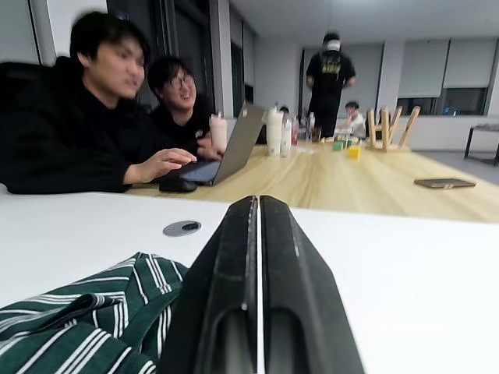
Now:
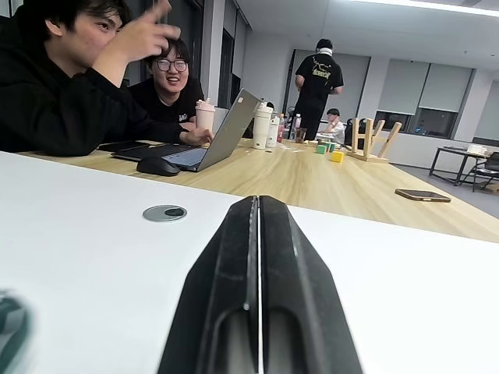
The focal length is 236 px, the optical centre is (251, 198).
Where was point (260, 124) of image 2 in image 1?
[272, 130]
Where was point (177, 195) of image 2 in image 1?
[192, 210]
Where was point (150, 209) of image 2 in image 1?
[169, 226]
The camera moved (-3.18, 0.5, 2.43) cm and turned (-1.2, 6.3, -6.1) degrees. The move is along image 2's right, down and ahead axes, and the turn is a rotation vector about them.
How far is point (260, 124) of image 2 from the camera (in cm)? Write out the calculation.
Same point in image 1: (272, 130)
Lens distortion: small
Without the rotation = (272, 130) rotated by (1.2, -6.3, 6.1) degrees = (253, 126)
Shift in x = 253 - 260 = -7 px, too small to triangulate
Depth: about 115.7 cm
